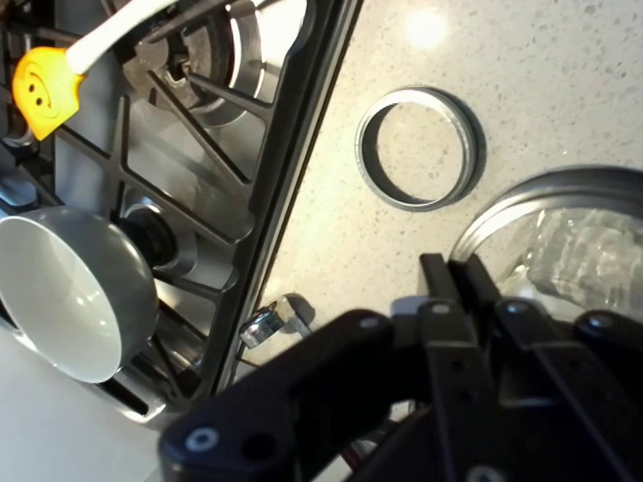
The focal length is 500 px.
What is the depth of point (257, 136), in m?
0.444
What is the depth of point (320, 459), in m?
0.104
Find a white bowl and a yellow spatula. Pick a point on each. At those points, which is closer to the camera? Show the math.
White bowl: at (73, 278), depth ≈ 54.1 cm
Yellow spatula: at (51, 69), depth ≈ 42.5 cm
Depths: 42.5 < 54.1
Answer: yellow spatula
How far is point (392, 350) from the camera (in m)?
0.120
